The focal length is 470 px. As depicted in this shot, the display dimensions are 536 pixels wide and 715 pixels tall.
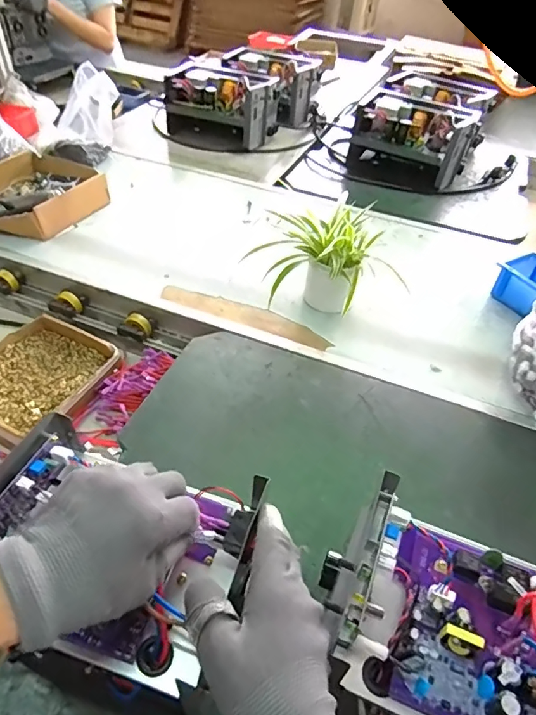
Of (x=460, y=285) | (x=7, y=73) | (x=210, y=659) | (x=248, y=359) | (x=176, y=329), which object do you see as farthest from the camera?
(x=7, y=73)

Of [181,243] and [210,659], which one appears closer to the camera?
[210,659]

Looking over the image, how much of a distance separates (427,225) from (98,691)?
3.457ft

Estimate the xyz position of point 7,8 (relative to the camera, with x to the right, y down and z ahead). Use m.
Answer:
(-0.885, -1.185, 1.591)

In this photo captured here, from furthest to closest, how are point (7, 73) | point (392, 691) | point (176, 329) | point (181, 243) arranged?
1. point (7, 73)
2. point (181, 243)
3. point (176, 329)
4. point (392, 691)

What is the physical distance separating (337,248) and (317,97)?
113.8cm

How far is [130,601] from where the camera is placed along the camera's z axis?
29.7cm

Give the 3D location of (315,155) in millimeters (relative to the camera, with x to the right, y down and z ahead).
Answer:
(135, -570, 1322)

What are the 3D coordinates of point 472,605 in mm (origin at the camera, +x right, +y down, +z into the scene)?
(161, 195, 368)

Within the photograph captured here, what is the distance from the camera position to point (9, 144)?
1.064 meters

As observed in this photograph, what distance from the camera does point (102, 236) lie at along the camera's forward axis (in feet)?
3.338

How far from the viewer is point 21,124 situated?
1.183 metres

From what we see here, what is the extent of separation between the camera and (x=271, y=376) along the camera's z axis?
72.4 centimetres

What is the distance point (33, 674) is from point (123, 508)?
29.2 centimetres

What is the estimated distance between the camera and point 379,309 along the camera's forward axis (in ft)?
2.818

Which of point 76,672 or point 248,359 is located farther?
point 248,359

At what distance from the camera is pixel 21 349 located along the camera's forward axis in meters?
0.805

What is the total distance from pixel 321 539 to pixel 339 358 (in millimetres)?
306

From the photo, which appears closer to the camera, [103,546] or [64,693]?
[103,546]

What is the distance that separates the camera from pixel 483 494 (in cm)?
59.4

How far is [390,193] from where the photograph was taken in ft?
3.898

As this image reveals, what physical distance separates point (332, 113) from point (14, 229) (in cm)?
115.0

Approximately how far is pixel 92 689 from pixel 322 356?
1.686ft
